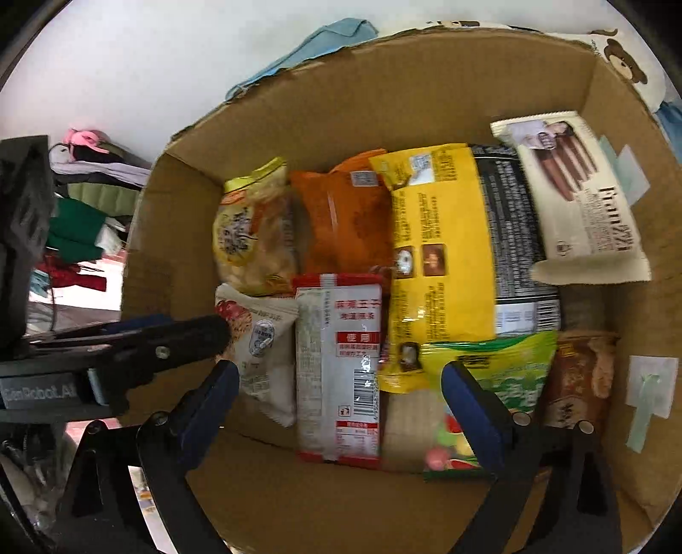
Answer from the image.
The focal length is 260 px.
* **depth reading for the point at [396, 291] (cm):** 14
* **distance camera to the point at [282, 189] (cm):** 19
* **camera range to the point at [223, 175] (cm):** 21
* **spatial distance the point at [396, 291] to the point at [366, 327] (cm):** 3
* **more distant of the point at [419, 148] / the point at [482, 384]:** point at [419, 148]
* **depth of the point at [366, 327] (cm):** 16
* **distance from camera to the point at [356, 79] (cm):** 12
